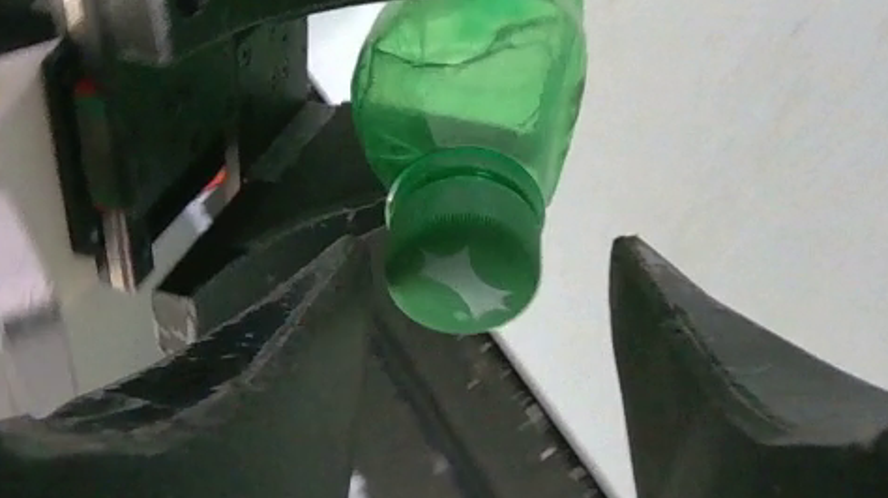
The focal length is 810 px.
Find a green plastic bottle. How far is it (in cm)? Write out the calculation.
Position in the image: (471, 58)
Edge pixels: (371, 164), (567, 149)
Apparent size = √((567 − 371)² + (164 − 149)²) = 197 px
Physical size ≈ 4.5 cm
Depth = focal length × physical size ÷ apparent size = 810 × 4.5 ÷ 197 = 18.5 cm
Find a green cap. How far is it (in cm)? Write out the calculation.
Position in the image: (459, 219)
Edge pixels: (461, 334), (467, 173)
Apparent size = √((467 − 461)² + (334 − 173)²) = 161 px
Physical size ≈ 3.1 cm
Depth = focal length × physical size ÷ apparent size = 810 × 3.1 ÷ 161 = 15.6 cm
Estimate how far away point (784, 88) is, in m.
0.377
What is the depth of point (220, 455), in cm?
6.9
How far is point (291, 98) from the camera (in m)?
0.247
